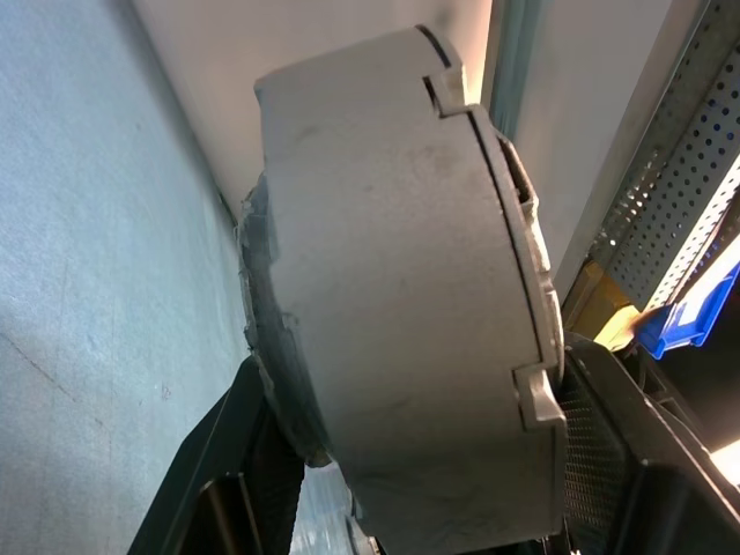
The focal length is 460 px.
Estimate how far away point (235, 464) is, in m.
0.066
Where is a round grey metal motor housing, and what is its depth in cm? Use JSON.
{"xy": [405, 334], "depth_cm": 6.4}
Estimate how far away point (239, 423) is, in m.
0.072
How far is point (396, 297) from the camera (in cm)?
6.4
